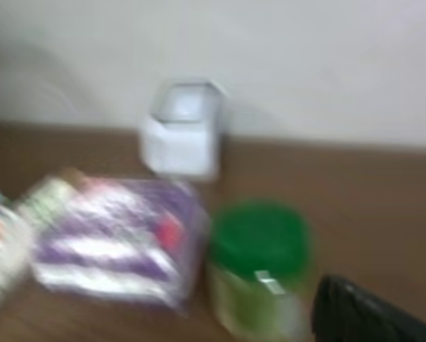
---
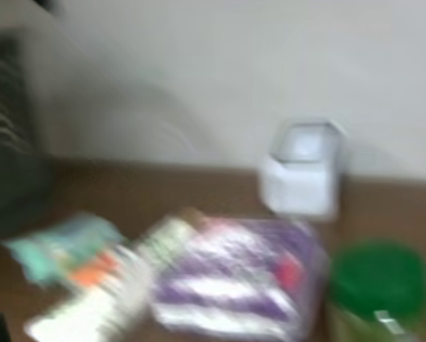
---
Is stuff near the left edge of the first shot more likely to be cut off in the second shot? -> No.
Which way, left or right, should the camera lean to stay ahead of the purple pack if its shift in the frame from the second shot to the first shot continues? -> Left.
